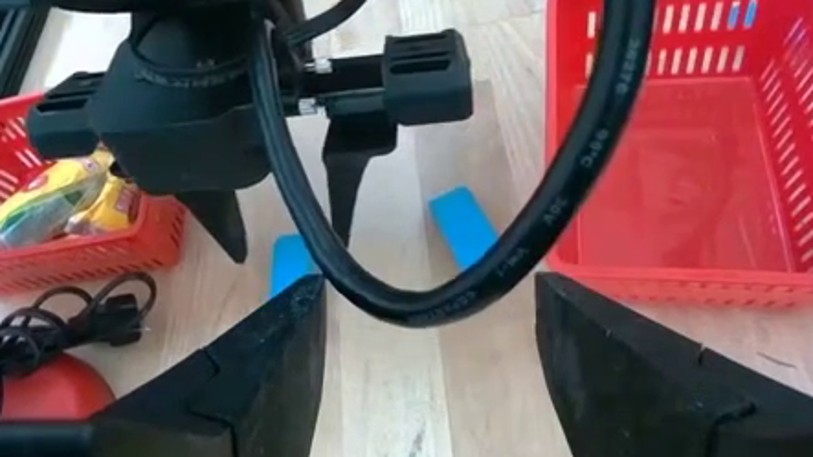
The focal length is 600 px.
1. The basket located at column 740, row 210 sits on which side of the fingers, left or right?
Right
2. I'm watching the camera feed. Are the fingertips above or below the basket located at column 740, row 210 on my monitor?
Below
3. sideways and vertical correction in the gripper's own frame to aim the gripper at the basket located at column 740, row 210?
Right: 15.7 cm and down: 4.4 cm
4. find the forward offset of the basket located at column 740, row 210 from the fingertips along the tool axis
15.3 cm
